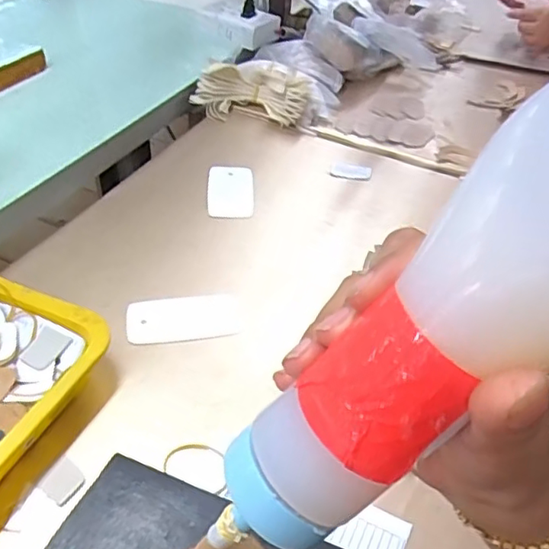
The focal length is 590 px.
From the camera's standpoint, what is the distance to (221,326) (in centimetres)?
52.8

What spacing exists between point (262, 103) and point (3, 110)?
0.341 metres

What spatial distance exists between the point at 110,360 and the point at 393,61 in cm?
69.1

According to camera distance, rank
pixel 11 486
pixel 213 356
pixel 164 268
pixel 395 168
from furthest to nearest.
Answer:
pixel 395 168
pixel 164 268
pixel 213 356
pixel 11 486

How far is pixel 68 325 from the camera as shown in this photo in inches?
18.82

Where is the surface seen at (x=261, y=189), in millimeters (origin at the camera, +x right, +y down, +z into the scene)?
(-16, -102, 703)

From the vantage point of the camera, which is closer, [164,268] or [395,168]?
[164,268]

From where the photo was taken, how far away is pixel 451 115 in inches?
33.95

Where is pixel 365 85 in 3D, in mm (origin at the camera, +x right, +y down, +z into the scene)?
(141, -294, 913)

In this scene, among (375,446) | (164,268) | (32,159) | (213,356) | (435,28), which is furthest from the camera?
(435,28)

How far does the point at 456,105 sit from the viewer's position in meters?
0.886

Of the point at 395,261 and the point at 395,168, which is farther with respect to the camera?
the point at 395,168

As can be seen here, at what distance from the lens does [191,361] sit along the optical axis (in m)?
0.500

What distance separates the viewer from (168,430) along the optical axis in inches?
17.63

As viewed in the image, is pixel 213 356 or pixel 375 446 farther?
pixel 213 356

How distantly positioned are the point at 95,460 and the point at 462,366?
1.117ft

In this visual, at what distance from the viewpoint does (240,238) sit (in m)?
0.627

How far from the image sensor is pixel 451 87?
929 mm

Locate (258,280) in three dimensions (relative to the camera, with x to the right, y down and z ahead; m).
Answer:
(-0.016, 0.006, 0.576)

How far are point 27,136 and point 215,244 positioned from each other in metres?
0.291

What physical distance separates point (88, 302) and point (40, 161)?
0.229m

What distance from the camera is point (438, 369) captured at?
0.156m

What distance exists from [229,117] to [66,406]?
49.8 cm
